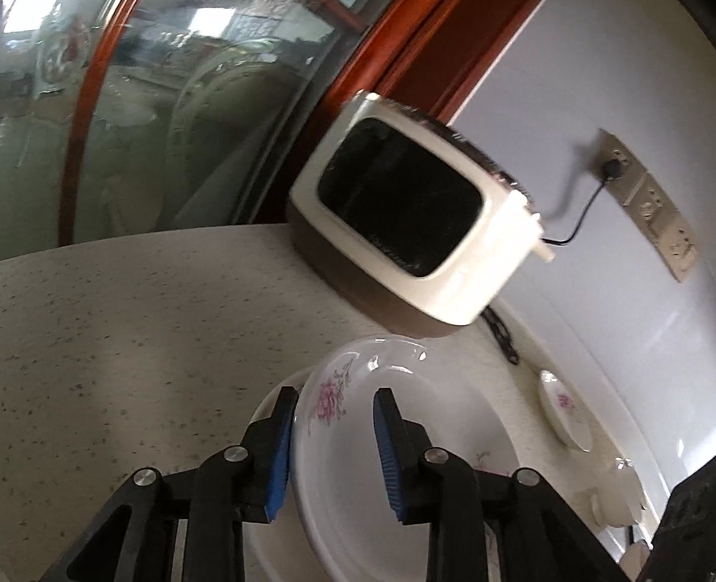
(1) Less than 27 centimeters from the camera: is that where the spot at [498, 76] is?
Solution: no
(2) i need the depth for the spot at [385, 352]
I need it in centimeters. Tell me briefly.
Solution: Somewhere near 16.2 centimeters.
(3) Would you say the spot at [292, 347] sits under 14 centimeters away from the camera?
Solution: no
